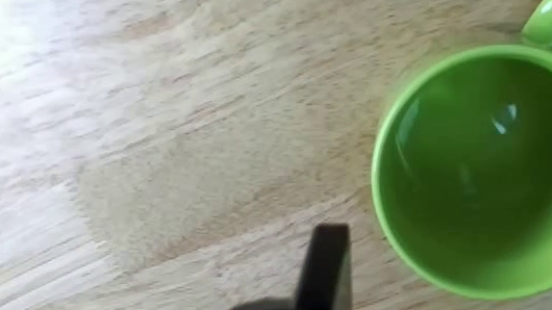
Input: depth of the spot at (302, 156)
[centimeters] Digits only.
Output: 34.4
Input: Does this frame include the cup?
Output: yep
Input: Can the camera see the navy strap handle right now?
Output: nope
